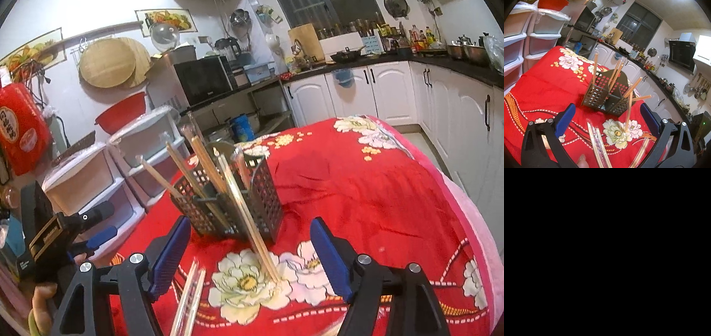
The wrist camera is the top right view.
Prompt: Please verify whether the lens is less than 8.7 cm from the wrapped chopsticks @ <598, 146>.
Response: No.

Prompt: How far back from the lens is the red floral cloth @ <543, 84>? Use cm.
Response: The camera is separated from the red floral cloth @ <543, 84> by 23.0 cm.

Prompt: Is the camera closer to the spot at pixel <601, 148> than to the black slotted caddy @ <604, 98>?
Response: Yes.

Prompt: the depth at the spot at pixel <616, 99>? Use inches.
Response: The range from the camera to the spot at pixel <616, 99> is 10.7 in.

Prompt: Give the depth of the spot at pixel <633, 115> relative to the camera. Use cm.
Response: From the lens, the spot at pixel <633, 115> is about 37.2 cm away.

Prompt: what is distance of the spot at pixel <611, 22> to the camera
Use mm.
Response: The distance from the camera to the spot at pixel <611, 22> is 1847 mm.

